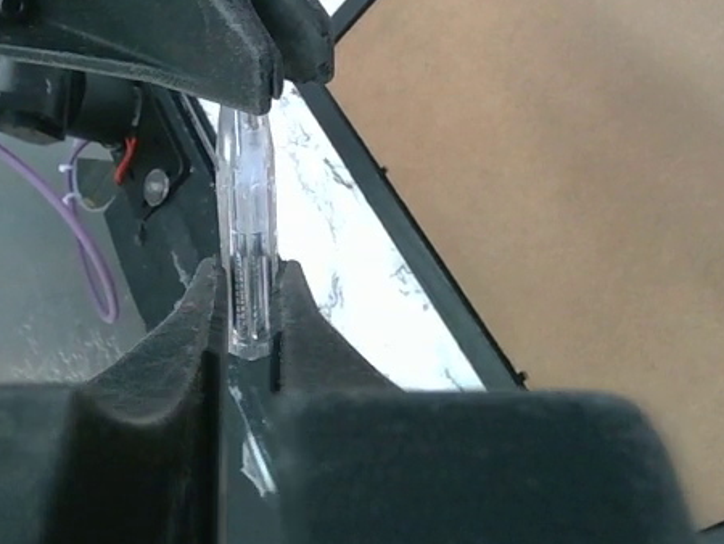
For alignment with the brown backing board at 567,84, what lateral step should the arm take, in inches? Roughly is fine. Just about 6in right.
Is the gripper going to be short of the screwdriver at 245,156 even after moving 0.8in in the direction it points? no
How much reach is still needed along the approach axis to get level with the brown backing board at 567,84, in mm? Approx. 157mm.
